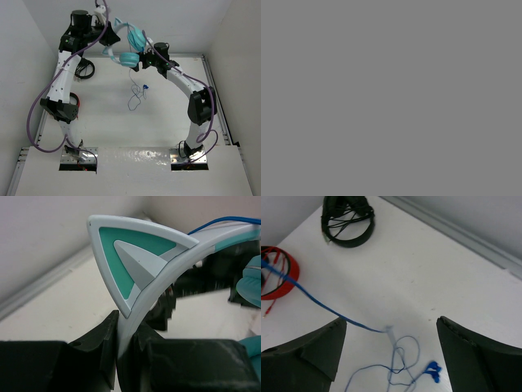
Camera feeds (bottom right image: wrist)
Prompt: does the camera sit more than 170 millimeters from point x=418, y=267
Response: Yes.

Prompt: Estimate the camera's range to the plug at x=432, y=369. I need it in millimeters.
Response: 336 millimeters.

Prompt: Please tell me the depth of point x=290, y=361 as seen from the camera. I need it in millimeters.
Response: 68 millimeters.

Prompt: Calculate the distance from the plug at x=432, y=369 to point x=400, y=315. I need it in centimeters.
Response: 13.7 centimeters.

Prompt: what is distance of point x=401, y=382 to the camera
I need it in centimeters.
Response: 34.1 centimeters.

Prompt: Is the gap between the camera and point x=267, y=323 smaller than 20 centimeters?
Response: No.

